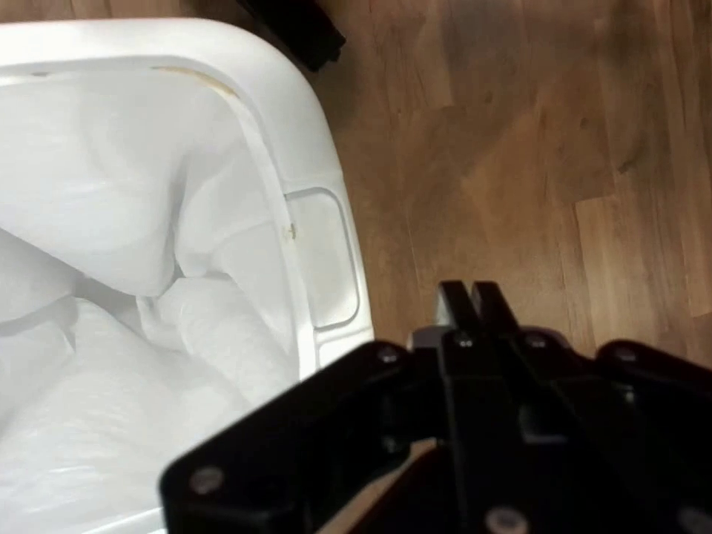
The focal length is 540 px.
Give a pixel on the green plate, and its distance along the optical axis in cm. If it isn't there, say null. null
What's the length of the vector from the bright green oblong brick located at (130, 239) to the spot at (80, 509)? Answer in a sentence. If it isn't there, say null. null
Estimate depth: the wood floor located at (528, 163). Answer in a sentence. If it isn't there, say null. Its depth is about 102.3 cm.
